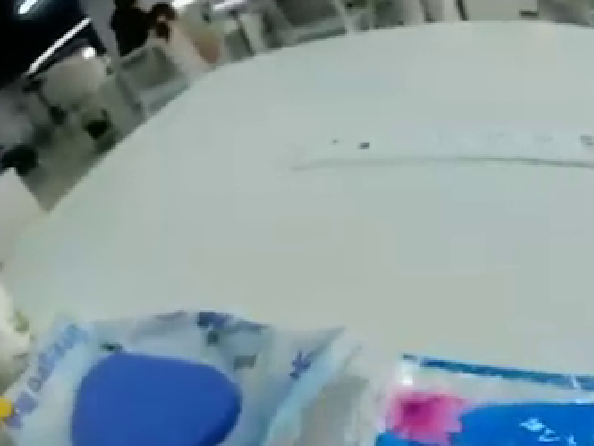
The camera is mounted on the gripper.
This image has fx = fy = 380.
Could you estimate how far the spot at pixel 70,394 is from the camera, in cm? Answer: 17.9 cm
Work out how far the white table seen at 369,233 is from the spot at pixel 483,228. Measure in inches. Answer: 2.8 in
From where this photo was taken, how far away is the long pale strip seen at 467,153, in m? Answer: 0.274 m
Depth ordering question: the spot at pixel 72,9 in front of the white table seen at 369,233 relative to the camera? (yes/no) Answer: no
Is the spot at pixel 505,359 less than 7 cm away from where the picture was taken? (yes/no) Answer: no
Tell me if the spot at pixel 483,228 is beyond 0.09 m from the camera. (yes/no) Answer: yes
